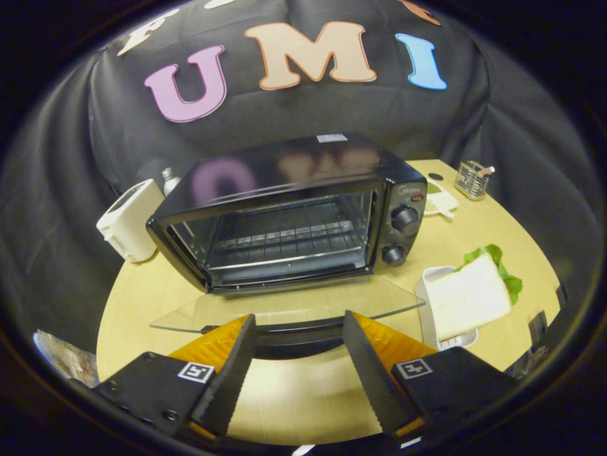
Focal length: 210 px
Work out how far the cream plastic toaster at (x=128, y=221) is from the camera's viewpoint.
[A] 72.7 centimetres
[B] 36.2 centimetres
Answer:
B
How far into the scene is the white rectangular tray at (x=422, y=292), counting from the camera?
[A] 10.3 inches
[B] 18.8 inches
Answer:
A
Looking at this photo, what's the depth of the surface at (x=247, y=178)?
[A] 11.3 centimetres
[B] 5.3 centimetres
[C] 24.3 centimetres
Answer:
C
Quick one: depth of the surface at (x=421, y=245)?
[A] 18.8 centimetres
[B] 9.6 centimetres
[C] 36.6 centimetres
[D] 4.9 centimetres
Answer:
C
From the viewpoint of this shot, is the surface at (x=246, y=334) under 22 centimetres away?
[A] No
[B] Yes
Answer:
B
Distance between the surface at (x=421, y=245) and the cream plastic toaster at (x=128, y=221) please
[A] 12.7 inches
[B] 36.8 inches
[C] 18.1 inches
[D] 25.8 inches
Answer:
D
